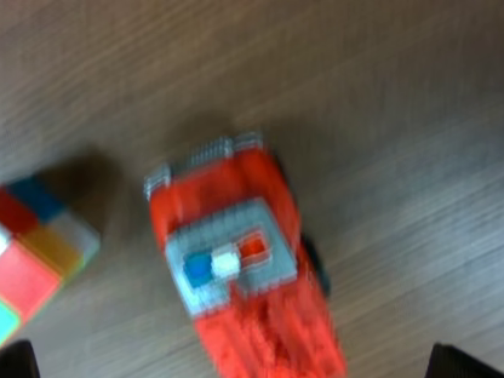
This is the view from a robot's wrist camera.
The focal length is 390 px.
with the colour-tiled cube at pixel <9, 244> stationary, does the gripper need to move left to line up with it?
Yes.
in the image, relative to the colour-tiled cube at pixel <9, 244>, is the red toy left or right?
Right.
